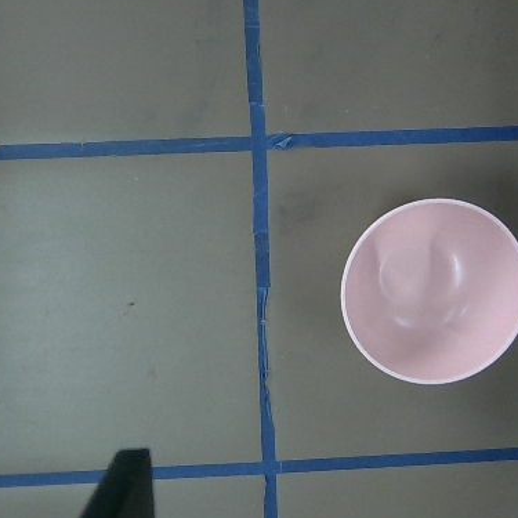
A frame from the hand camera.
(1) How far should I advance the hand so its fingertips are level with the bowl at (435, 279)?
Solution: ~29.2cm
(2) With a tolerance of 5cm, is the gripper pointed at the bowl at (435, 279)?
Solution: no
